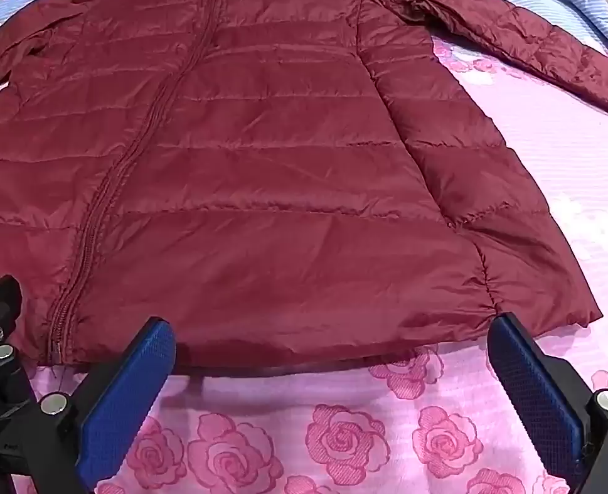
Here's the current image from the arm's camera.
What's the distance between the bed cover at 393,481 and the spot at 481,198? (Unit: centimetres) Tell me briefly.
That's roughly 13.9 centimeters.
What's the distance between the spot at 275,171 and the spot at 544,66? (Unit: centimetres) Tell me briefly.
That's roughly 33.6 centimeters.
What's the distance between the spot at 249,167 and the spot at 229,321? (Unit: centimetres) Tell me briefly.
That's roughly 9.1 centimeters.
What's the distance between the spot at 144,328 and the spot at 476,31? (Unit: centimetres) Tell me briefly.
That's roughly 41.1 centimeters.
